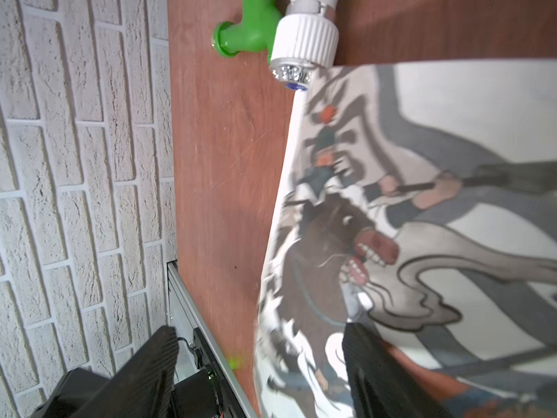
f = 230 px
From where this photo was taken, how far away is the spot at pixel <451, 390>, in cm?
7.9 cm
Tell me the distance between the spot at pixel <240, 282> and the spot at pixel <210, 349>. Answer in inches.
7.4 in
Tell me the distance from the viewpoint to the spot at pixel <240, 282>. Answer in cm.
29.4 cm
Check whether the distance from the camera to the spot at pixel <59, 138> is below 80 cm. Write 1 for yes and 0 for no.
1
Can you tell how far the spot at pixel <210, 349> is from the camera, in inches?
15.8 in
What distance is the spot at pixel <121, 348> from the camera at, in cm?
60.8 cm
